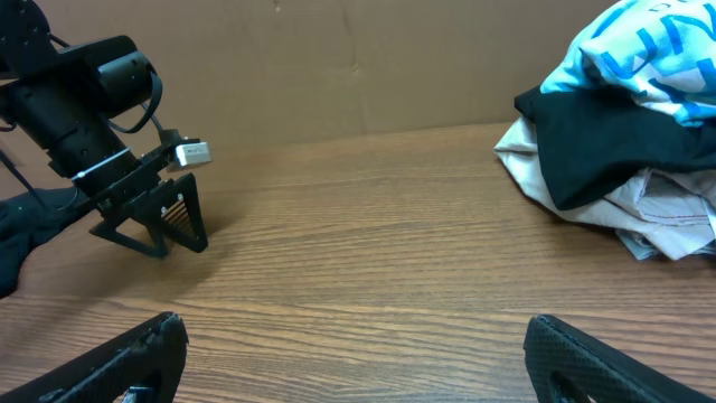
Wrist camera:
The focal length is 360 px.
The gripper, to aim squarely at the blue cloth near (642, 50), must move in the image up.
With the gripper as reference, the black garment near (605, 138) sits to the right.
The approach depth from the fingertips to the black garment near (605, 138) is about 21.5 cm.
The remaining forward travel before the fingers are even with the blue cloth near (642, 50) is 23.4 cm.
Taken left-right from the claw, the blue cloth near (642, 50) is located 22.3 cm to the right.
